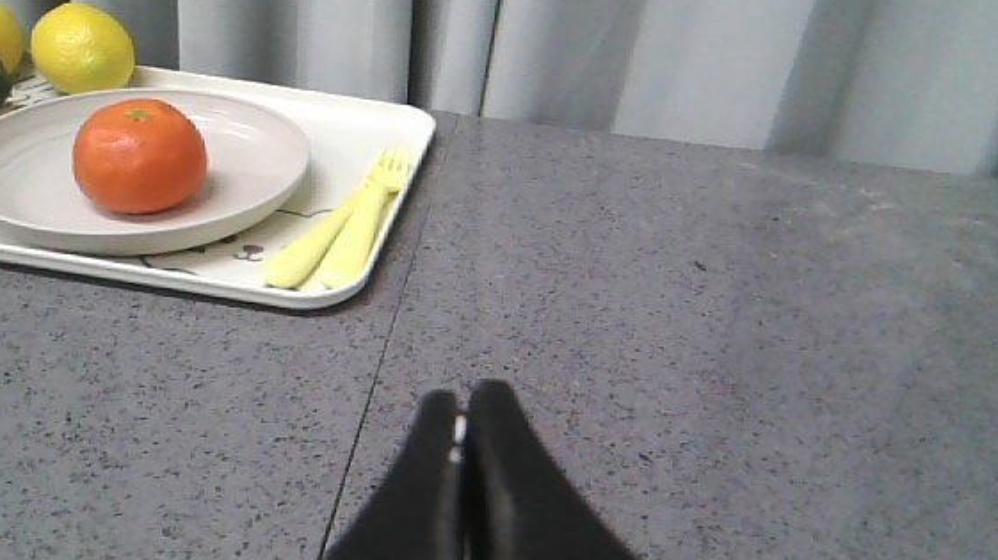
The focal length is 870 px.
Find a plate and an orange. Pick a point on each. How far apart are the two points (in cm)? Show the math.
Plate: pixel (13, 178), depth ≈ 53.1 cm
Orange: pixel (139, 157), depth ≈ 47.2 cm
Offset across the image ≈ 9.7 cm
Depth offset = 53.1 - 47.2 = 5.9 cm
Straight-line distance = √(offset across the image² + depth offset²) = √(9.7² + 5.9²) = 11.4 cm
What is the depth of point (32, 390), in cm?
37.8
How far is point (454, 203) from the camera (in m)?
0.562
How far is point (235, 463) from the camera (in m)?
0.351
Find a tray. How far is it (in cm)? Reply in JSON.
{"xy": [349, 130], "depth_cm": 63.8}
